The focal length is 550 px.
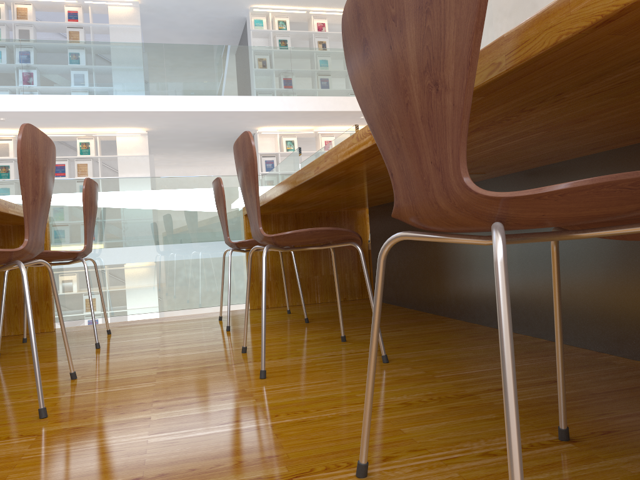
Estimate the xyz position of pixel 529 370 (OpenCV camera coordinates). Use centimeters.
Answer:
(53, 33, 141)

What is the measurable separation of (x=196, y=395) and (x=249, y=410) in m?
0.23

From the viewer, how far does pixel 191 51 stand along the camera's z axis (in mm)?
7875

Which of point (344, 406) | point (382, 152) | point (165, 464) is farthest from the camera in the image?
point (344, 406)

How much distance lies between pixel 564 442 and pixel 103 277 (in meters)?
2.65

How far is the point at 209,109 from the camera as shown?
7.81 meters

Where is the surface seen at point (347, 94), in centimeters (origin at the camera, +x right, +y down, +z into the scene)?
(42, -223, 846)

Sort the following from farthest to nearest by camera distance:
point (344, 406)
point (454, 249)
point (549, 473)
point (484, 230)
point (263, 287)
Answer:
point (454, 249) > point (263, 287) > point (344, 406) > point (549, 473) > point (484, 230)

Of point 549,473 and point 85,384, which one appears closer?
point 549,473

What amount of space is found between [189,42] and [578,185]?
36.2 ft

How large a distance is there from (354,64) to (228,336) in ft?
5.59

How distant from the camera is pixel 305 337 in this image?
7.03 feet

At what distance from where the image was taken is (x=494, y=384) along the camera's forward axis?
131 centimetres

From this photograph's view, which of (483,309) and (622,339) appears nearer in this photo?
(622,339)

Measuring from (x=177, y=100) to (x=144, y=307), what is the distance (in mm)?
5235

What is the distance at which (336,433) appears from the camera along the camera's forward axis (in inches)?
40.9

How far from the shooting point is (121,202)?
3.08 m

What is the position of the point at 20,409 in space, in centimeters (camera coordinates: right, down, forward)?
(-74, 42, 136)

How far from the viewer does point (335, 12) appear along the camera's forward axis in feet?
31.1

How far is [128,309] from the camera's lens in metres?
3.08

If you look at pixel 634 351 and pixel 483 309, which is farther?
pixel 483 309

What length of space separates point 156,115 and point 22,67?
5.83 feet

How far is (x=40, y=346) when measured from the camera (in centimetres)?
236
